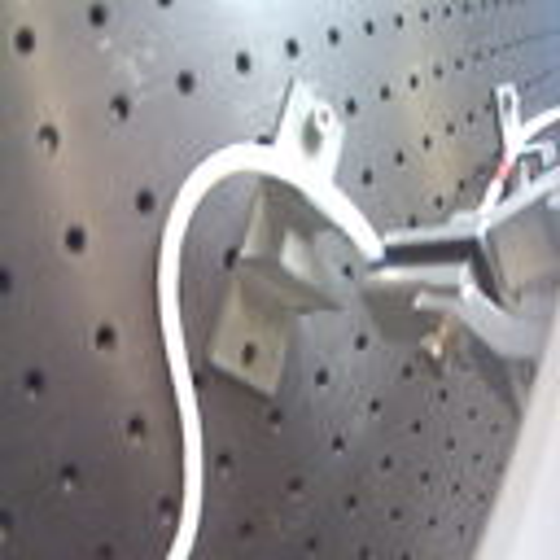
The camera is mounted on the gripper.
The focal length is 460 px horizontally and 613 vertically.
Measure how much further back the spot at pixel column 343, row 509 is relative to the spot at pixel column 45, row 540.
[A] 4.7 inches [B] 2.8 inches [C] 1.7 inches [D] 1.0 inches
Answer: B
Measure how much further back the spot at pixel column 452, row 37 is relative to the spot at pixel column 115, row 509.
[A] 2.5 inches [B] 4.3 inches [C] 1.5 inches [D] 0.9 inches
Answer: B
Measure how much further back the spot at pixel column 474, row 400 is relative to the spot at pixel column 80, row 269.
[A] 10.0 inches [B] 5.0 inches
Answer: B
